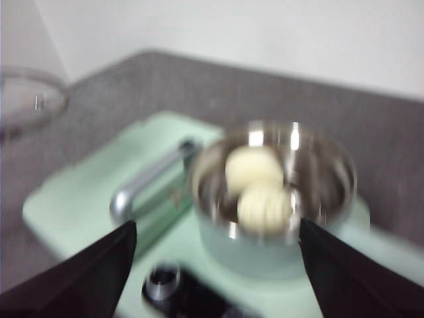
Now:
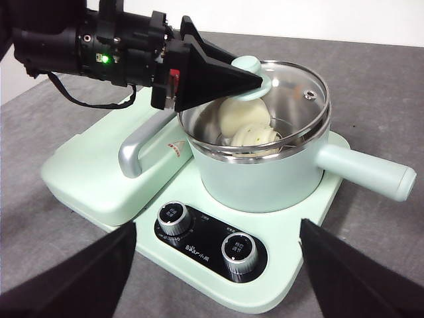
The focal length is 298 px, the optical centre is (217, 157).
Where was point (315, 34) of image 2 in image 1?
[330, 78]
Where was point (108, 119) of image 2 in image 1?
[106, 152]
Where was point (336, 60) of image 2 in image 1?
[352, 109]
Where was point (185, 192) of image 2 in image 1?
[181, 247]
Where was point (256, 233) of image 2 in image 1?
[258, 315]
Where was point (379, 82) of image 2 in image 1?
[398, 138]
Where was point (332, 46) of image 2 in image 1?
[348, 93]
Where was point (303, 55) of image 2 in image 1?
[318, 99]
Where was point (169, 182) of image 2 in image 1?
[164, 234]
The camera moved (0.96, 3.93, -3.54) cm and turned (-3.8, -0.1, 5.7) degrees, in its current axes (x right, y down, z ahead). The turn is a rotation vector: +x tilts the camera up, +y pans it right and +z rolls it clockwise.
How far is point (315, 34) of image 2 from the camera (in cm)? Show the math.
Match in image 1: (330, 78)
Lens distortion: small
With the camera's turn undone = (330, 78) rotated by (3.8, 0.1, -5.7) degrees = (323, 45)
Parallax in y = 45 - 34 = 11 px
Pixels from centre = 45 - 157 = -112 px
Depth = (focal length * move down - pixels from centre * move ahead) / parallax = (298 * 3.93 - (-112) * (-3.54)) / 11 = (1171.14 - 396.48) / 11 = 774.66 / 11 = 70.4 cm
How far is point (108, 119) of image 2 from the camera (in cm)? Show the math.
Match in image 1: (106, 152)
Lens distortion: small
With the camera's turn undone = (106, 152) rotated by (3.8, 0.1, -5.7) degrees = (105, 143)
Parallax in y = 143 - 119 = 24 px
Pixels from centre = 143 - 157 = -14 px
Depth = (focal length * move down - pixels from centre * move ahead) / parallax = (298 * 3.93 - (-14) * (-3.54)) / 24 = (1171.14 - 49.56) / 24 = 1121.58 / 24 = 46.7 cm
